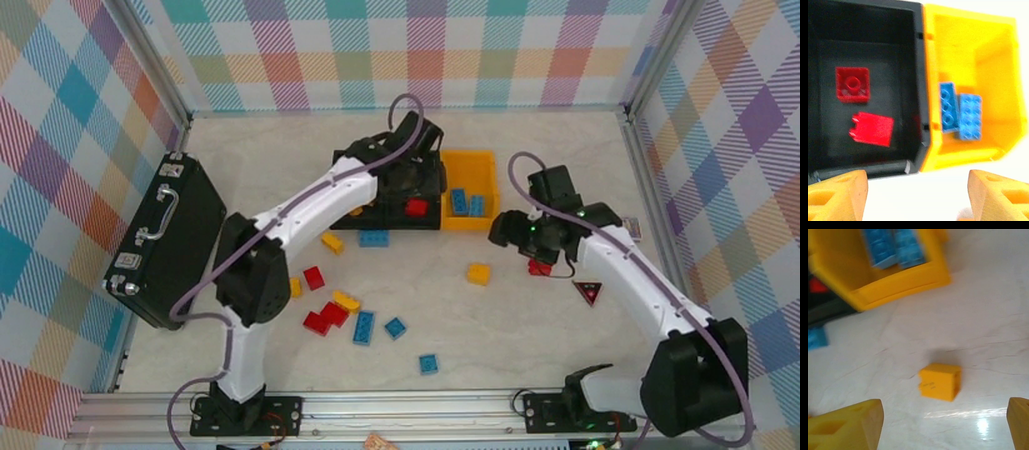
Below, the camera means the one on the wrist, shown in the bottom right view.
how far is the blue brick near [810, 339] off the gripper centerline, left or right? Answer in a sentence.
I'd say 20.8 cm to the left.

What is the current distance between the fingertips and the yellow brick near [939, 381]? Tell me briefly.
Close to 10.1 cm.

